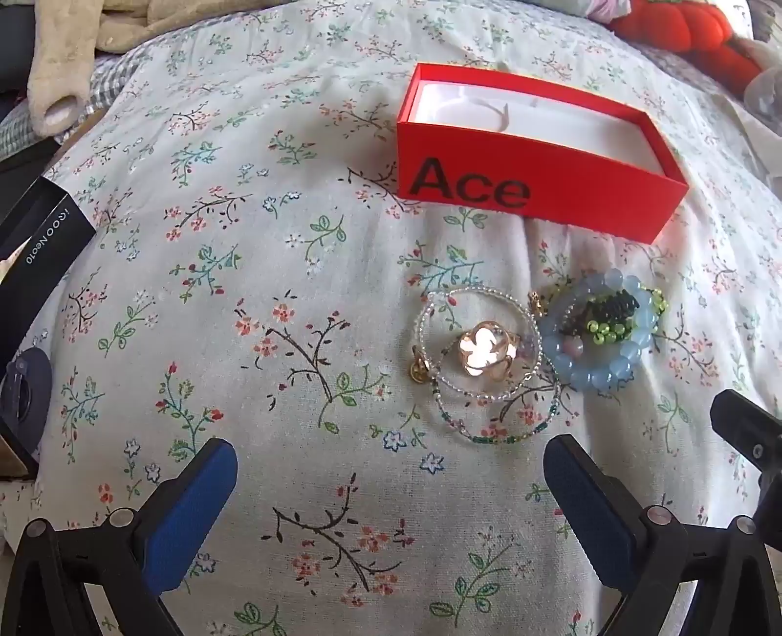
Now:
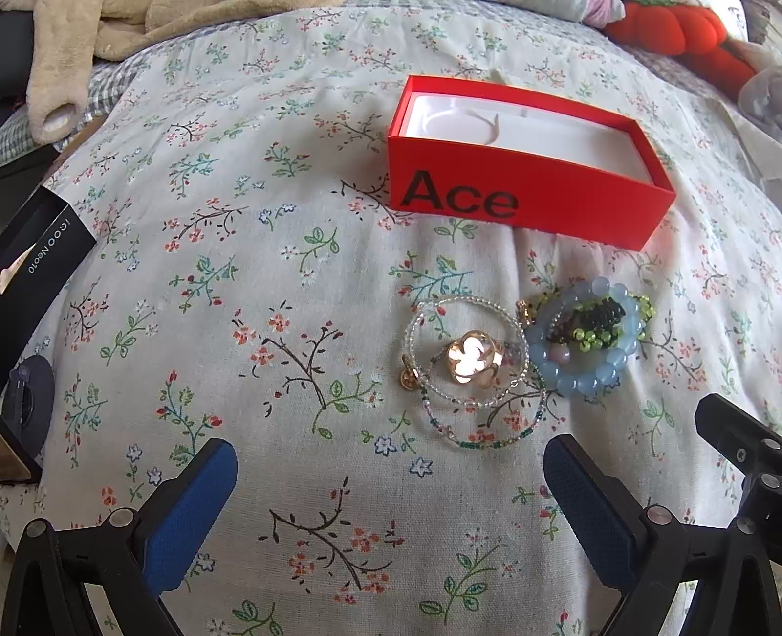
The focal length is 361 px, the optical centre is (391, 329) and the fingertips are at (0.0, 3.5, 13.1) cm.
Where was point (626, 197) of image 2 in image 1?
[637, 188]
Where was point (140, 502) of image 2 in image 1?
[138, 500]
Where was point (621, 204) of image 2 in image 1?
[632, 195]
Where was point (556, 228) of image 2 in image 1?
[567, 219]
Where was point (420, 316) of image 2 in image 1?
[430, 306]
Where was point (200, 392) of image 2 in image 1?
[201, 385]
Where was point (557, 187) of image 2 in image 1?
[571, 176]
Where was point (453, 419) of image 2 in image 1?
[465, 412]
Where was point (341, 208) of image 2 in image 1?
[348, 195]
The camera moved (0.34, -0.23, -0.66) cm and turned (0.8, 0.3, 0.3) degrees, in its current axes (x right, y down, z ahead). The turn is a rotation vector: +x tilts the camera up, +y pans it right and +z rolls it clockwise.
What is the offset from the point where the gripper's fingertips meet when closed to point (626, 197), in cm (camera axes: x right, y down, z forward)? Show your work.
Match in image 1: (637, 188)
Lens distortion: too large to triangulate
Depth ≈ 17.1 cm
Right of the camera ≈ 13.9 cm
Down from the camera ≈ -7.8 cm
Offset = (right, down, depth) - fingertips = (13.9, -7.8, 17.1) - (0.0, 3.5, 13.1) = (13.9, -11.3, 4.0) cm
Would the fingertips close on that exact spot? no
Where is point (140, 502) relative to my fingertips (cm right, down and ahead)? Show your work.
Match in image 1: (138, 500)
Lens distortion: too large to triangulate
Depth ≈ 12.7 cm
Right of the camera ≈ -12.1 cm
Down from the camera ≈ 8.3 cm
Offset = (right, down, depth) - fingertips = (-12.1, 8.3, 12.7) - (0.0, 3.5, 13.1) = (-12.1, 4.8, -0.4) cm
Would the fingertips close on that exact spot? no
